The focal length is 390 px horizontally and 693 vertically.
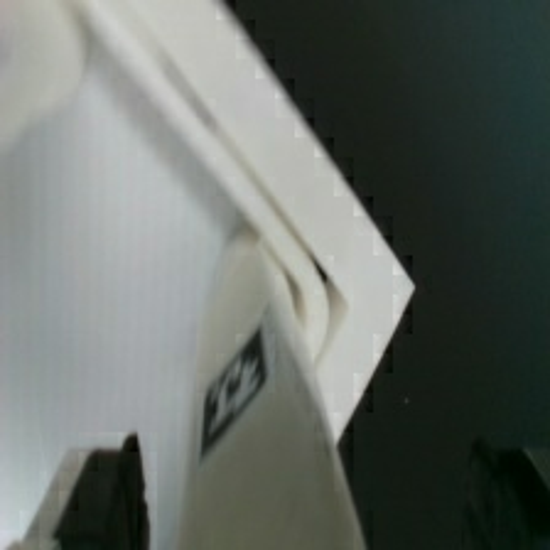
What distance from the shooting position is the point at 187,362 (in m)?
0.181

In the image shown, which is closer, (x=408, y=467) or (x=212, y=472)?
(x=212, y=472)

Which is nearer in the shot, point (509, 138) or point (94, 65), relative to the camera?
point (94, 65)

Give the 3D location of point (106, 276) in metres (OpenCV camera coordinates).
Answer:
(-0.075, 0.001, 0.170)

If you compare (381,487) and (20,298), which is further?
(381,487)

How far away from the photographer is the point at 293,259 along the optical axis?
0.153 meters

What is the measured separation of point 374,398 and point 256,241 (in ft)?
0.277

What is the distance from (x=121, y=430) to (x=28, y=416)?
0.040 m

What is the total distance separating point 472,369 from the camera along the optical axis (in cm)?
20.5

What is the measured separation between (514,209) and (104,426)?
20.6 cm

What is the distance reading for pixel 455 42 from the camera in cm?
17.5

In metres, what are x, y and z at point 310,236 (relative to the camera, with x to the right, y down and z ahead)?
(0.012, -0.007, 0.152)

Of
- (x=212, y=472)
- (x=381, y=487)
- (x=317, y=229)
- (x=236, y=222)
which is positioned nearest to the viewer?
(x=212, y=472)

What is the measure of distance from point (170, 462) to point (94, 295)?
2.25 inches

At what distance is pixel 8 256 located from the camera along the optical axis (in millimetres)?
163

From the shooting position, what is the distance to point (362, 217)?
15.4 cm

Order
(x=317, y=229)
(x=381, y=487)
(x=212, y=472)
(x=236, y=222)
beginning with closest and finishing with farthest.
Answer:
(x=212, y=472), (x=317, y=229), (x=236, y=222), (x=381, y=487)

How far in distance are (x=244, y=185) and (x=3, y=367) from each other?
0.118 meters

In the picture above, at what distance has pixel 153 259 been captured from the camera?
0.171 meters

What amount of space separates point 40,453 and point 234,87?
132 mm

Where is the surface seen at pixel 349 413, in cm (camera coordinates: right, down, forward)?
(3.0, 3.5, 16.6)

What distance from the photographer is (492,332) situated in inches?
7.98

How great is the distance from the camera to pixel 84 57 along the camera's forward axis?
0.495 ft
